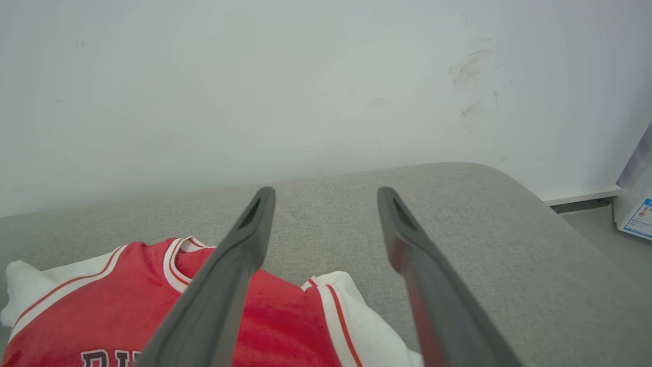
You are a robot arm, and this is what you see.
Which is at less depth: the point at (425, 205) or the point at (204, 11)?
A: the point at (204, 11)
B: the point at (425, 205)
B
How far does the camera sit from the point at (280, 280)?
A: 367mm
B: 140mm
C: 86mm
D: 227mm
D
nearer the camera? the point at (272, 77) or the point at (517, 245)
A: the point at (517, 245)
B: the point at (272, 77)
A
Between the point at (517, 245) and the point at (280, 280), how far is it?
A: 263mm
B: 180mm
C: 84mm
D: 123mm
A
Please compute the straight-line distance between the point at (425, 205) and the point at (467, 46).
A: 64mm
B: 203mm
C: 114mm
D: 360mm
D
